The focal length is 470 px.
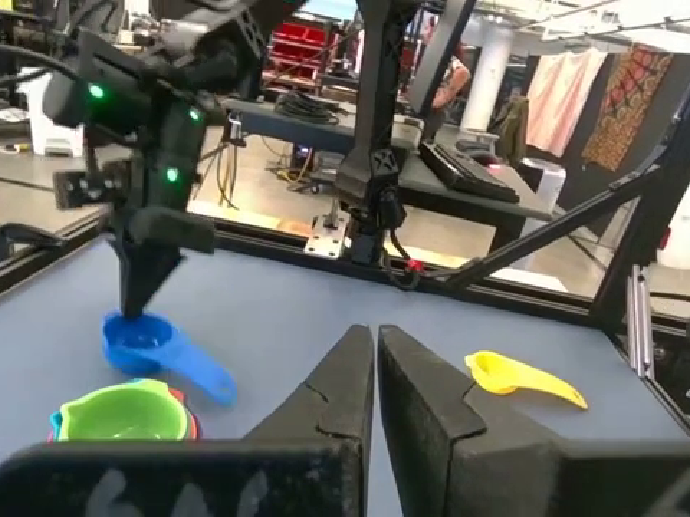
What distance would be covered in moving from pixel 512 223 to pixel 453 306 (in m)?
0.478

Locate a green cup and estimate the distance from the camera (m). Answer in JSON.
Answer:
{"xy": [130, 411], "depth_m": 0.303}

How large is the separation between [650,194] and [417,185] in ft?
1.646

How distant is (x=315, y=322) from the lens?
547mm

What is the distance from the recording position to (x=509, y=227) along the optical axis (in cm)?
105.5

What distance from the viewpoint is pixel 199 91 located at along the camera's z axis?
1.314ft

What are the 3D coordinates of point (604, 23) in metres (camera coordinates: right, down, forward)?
(2.349, -2.131, 4.259)

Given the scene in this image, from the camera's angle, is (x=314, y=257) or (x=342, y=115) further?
(x=342, y=115)

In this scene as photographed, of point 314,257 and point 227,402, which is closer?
point 227,402

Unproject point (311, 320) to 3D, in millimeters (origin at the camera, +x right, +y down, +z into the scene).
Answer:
(-40, 74, 548)

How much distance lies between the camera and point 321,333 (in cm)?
52.7

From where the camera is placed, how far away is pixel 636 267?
0.651 meters

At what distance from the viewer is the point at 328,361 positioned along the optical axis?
3.34 inches

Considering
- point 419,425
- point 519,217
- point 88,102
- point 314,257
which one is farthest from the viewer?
point 519,217

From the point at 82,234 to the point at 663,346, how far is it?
2.712 ft

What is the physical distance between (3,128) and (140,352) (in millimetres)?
4280

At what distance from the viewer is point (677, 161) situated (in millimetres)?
606

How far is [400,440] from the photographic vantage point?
0.082 meters
